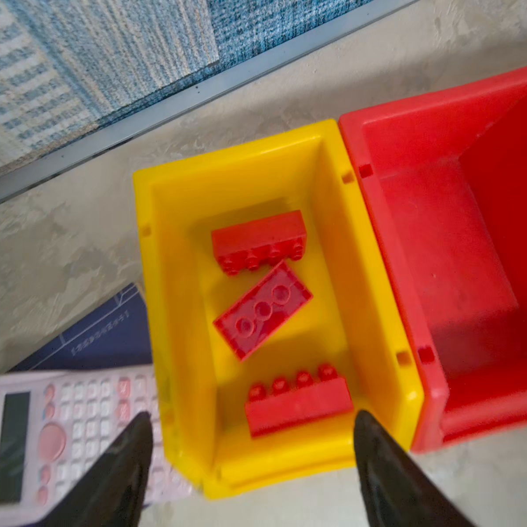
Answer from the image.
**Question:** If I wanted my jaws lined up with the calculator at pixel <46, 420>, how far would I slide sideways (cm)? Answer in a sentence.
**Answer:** To line the gripper up with the calculator at pixel <46, 420>, it needs to move 13.3cm to the left.

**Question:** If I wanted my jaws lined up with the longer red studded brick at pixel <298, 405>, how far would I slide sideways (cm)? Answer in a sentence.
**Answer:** To line the gripper up with the longer red studded brick at pixel <298, 405>, it needs to move 3.0cm to the right.

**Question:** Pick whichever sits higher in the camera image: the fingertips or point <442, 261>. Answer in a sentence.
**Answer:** In the camera image, point <442, 261> appears higher than the fingertips.

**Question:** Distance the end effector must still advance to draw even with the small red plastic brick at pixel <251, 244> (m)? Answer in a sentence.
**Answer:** The approach depth from the fingertips to the small red plastic brick at pixel <251, 244> is about 0.119m.

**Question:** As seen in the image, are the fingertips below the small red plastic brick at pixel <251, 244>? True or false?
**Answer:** True.

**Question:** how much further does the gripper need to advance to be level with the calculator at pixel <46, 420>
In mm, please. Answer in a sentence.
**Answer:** Measured along the approach axis, the fingertips are short of the calculator at pixel <46, 420> by 69mm.

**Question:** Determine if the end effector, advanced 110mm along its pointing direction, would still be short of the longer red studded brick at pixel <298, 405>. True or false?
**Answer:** False.

